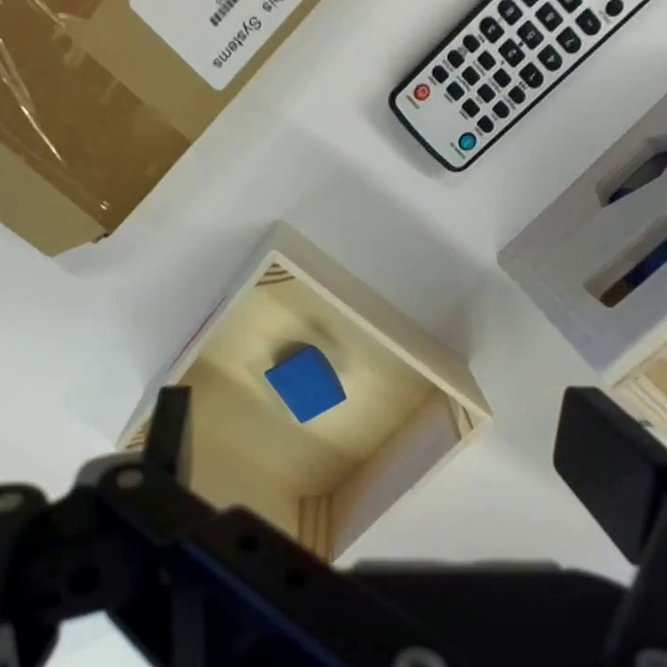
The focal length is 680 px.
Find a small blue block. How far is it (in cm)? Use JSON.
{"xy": [303, 378], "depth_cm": 37.2}
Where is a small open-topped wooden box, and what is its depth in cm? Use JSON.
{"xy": [320, 473], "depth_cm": 40.9}
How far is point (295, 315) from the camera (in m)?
0.37
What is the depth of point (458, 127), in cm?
31.3
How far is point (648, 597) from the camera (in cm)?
8.0
